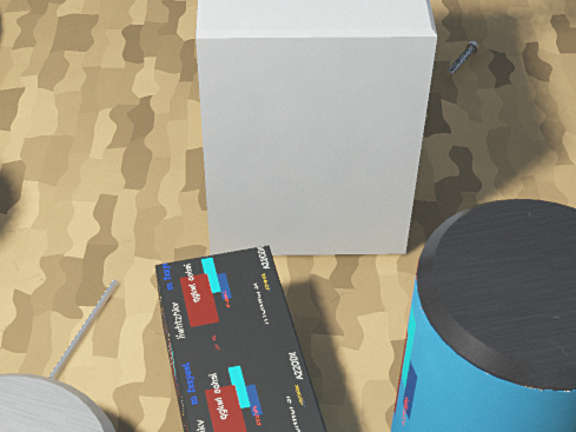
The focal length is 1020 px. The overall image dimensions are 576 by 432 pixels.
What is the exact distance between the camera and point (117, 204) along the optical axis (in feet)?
1.505

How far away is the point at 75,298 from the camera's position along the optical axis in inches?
16.60

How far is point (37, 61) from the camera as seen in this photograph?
20.80 inches

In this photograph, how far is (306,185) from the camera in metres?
0.406

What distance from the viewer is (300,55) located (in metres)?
0.359

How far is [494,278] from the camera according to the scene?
0.895ft

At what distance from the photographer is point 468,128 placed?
0.496 m

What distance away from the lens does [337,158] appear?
0.396m
